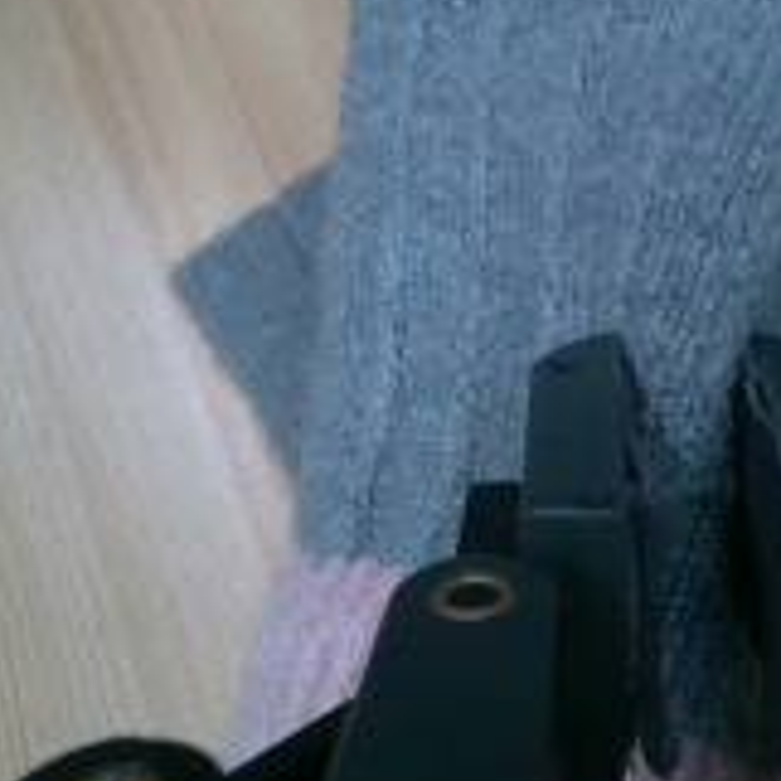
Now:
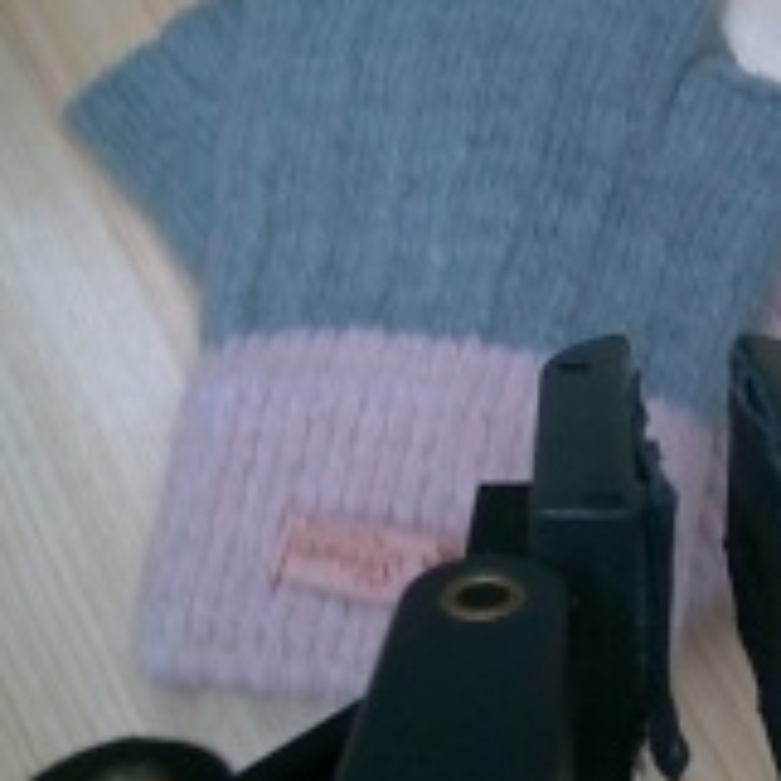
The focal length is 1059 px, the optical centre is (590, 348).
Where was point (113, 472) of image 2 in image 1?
[192, 672]
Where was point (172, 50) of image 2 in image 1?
[285, 219]
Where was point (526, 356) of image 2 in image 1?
hidden
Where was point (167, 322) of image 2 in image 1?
[257, 514]
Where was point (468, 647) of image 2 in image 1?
on the gripper
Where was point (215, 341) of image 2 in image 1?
[305, 561]
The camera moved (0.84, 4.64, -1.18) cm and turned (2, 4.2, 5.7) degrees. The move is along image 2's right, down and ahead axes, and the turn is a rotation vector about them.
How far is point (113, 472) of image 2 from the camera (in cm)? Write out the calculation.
Match in image 1: (192, 672)
Lens distortion: small
Without the rotation = (192, 672) rotated by (-2, -4.2, -5.7) degrees = (133, 767)
Parallax in y = 767 - 472 = 295 px
Pixels from centre = 767 - 348 = 419 px
Depth = (focal length * move down - pixels from centre * move ahead) / parallax = (1059 * 4.64 - 419 * (-1.18)) / 295 = (4913.76 - (-494.42)) / 295 = 5408.18 / 295 = 18.3 cm
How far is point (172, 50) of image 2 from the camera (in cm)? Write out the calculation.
Match in image 1: (285, 219)
Lens distortion: small
Without the rotation = (285, 219) rotated by (-2, -4.2, -5.7) degrees = (190, 289)
Parallax in y = 289 - 50 = 239 px
Pixels from centre = 289 - 348 = -59 px
Depth = (focal length * move down - pixels from centre * move ahead) / parallax = (1059 * 4.64 - (-59) * (-1.18)) / 239 = (4913.76 - 69.62) / 239 = 4844.14 / 239 = 20.3 cm
